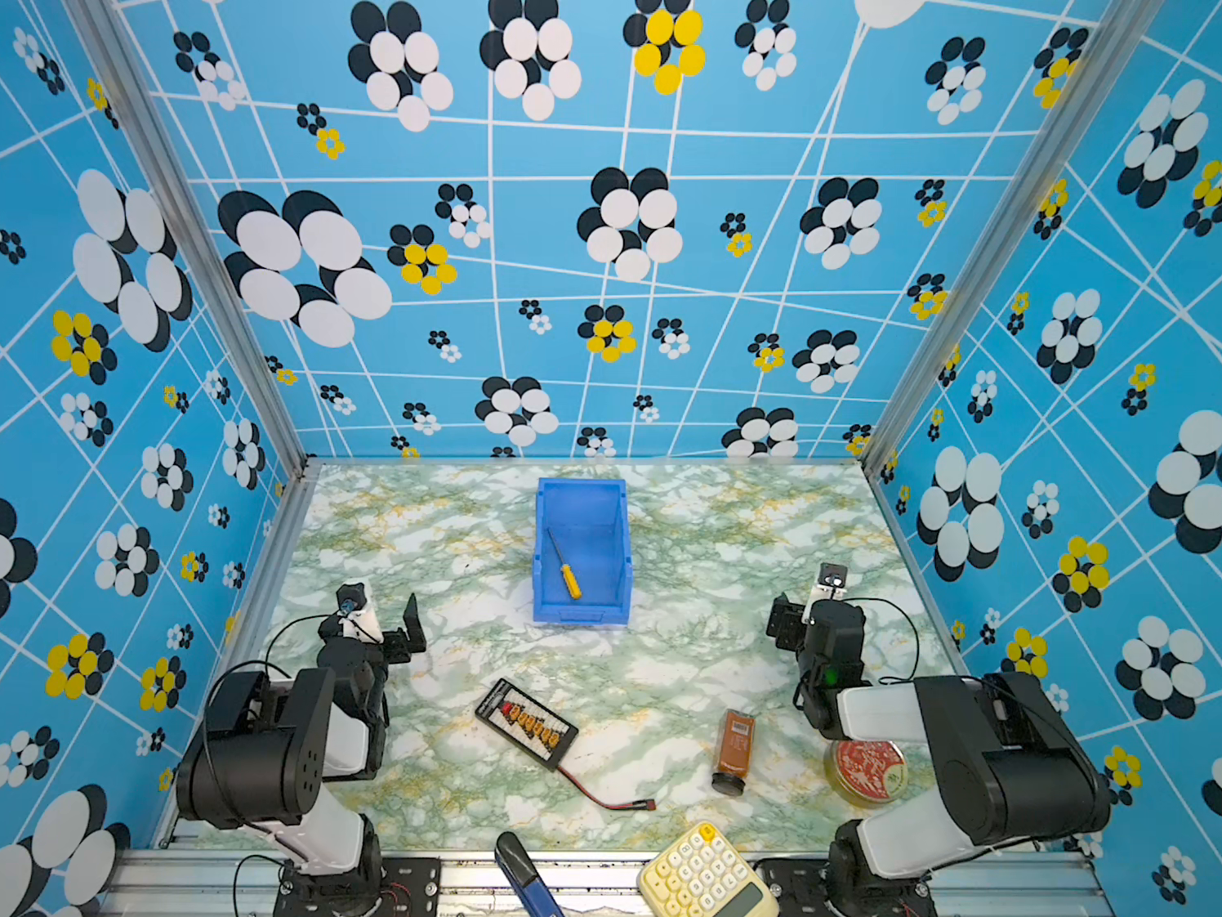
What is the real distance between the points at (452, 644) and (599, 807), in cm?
33.3
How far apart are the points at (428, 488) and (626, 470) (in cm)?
39.9
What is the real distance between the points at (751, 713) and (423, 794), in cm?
48.8
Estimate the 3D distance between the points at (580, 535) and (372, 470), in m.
0.448
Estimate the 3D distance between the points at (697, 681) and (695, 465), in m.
0.464
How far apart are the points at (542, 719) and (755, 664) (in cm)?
34.9
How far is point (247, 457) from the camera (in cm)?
109.2
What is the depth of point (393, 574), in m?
1.061
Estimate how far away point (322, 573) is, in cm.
106.2
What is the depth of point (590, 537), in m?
1.103
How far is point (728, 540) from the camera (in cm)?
110.2
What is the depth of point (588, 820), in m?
0.806
